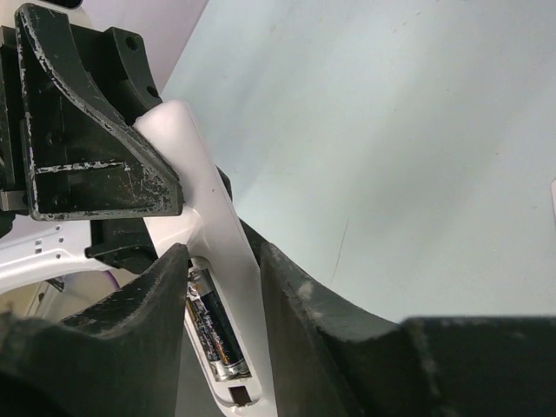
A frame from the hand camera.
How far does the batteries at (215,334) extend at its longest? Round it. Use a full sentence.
The estimated length of the batteries at (215,334) is 5 cm.
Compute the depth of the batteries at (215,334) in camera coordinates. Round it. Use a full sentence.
Along the camera's viewing axis, the batteries at (215,334) is 15 cm out.
